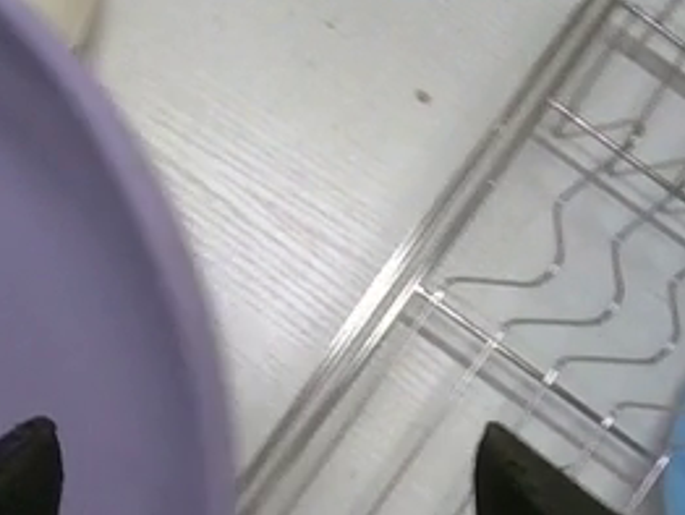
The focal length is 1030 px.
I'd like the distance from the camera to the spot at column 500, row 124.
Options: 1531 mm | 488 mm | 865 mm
488 mm
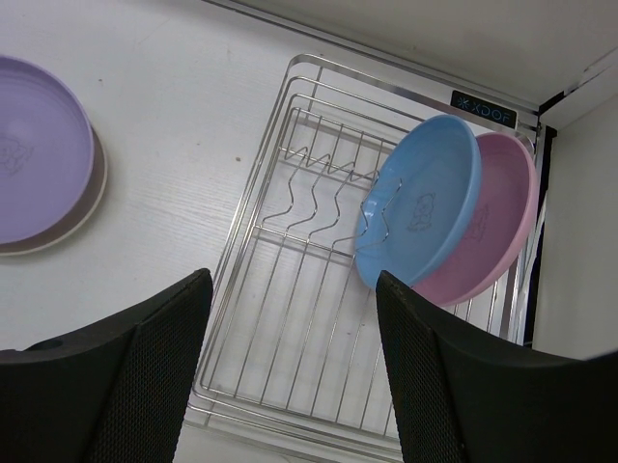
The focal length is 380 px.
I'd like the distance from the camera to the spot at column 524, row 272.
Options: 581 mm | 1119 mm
581 mm
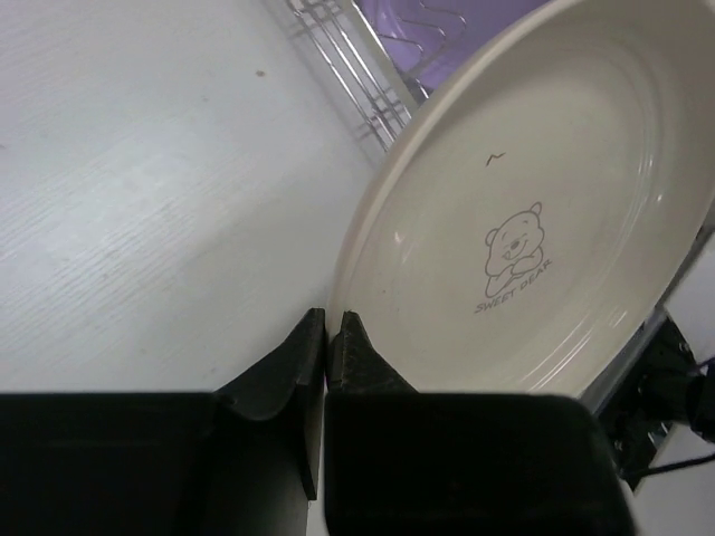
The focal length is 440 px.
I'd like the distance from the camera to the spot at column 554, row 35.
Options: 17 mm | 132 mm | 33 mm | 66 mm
132 mm
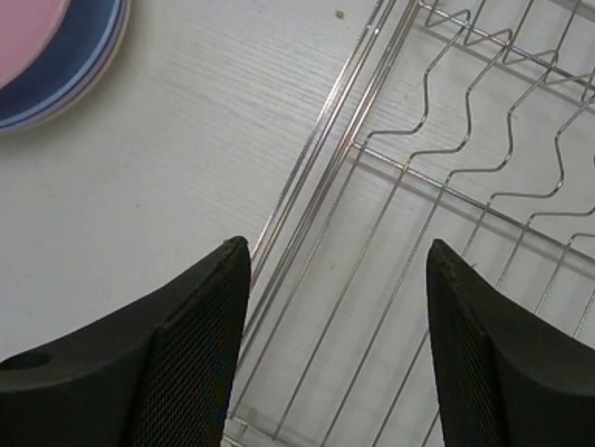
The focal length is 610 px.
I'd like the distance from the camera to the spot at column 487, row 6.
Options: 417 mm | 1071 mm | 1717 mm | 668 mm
417 mm
